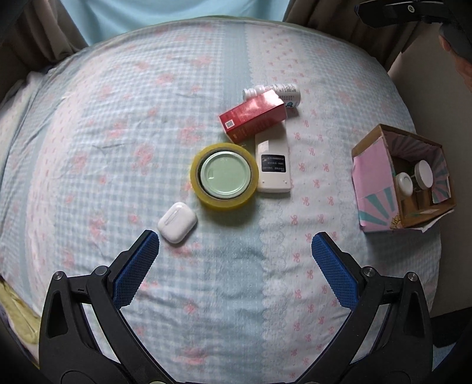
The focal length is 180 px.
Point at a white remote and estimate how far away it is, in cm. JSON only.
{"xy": [273, 165], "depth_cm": 28.0}
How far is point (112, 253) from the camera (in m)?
0.228
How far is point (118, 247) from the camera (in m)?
0.233
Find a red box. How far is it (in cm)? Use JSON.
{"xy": [254, 117], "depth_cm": 26.3}
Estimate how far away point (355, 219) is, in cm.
27.1
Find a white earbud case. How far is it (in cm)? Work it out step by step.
Position in the image: (177, 222)
Opposite edges: (165, 212), (188, 233)
Apparent size = sqrt((188 - 165)**2 + (233 - 212)**2) = 31 px
Actual size ~ 4.4 cm
Distance from the camera = focal length * actual size / apparent size = 180 * 4.4 / 31 = 25.5 cm
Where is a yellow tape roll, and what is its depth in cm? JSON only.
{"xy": [224, 176], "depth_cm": 24.7}
